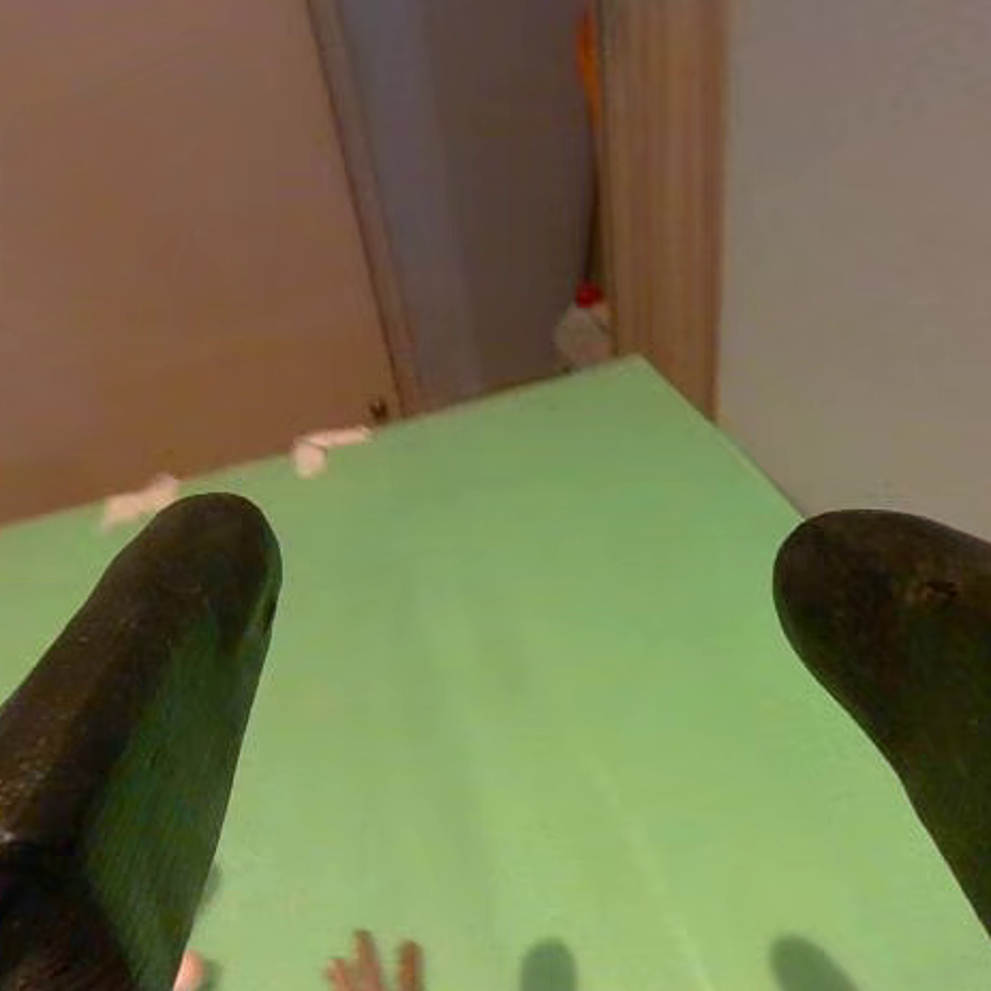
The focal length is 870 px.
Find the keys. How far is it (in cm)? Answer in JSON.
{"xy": [367, 981], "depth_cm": 30.2}
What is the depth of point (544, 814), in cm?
34.8
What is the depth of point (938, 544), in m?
0.081
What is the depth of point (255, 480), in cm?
58.5
